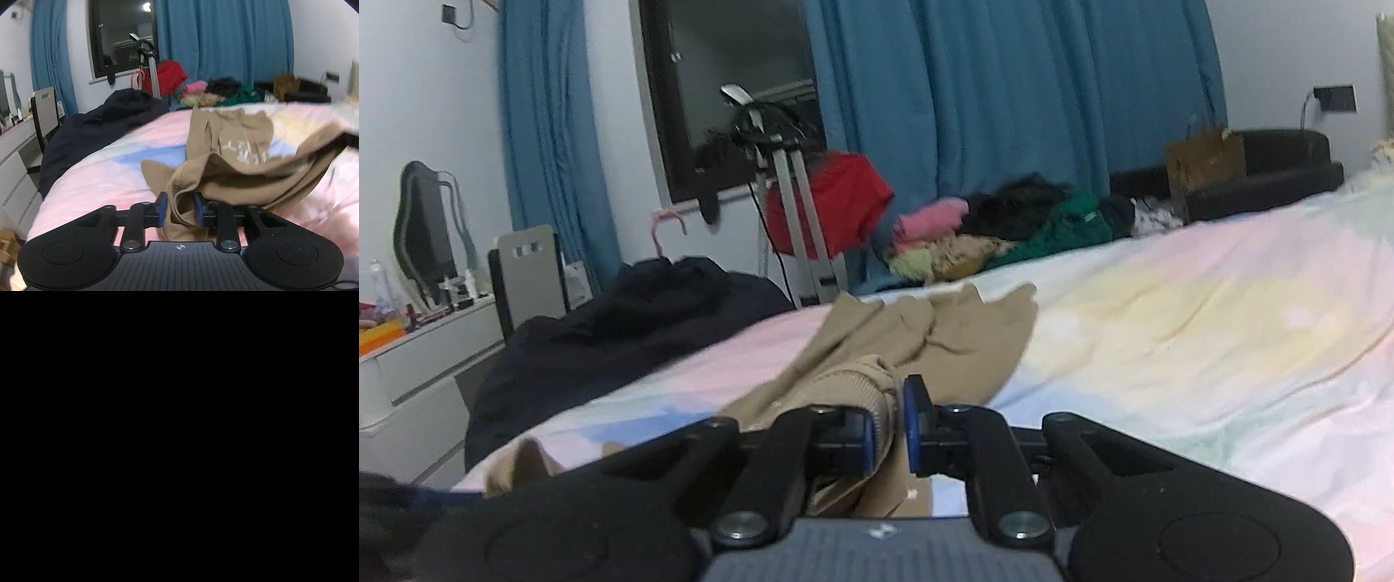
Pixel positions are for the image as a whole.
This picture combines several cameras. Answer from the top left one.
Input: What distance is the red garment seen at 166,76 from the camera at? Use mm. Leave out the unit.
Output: 1181
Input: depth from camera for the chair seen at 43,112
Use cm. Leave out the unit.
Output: 94.7
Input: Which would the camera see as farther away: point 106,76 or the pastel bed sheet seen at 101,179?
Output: point 106,76
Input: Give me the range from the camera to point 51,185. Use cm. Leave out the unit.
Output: 38.4
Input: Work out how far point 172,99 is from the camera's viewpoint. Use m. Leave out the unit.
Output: 1.460
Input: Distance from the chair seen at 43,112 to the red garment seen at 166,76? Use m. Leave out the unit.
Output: 1.016
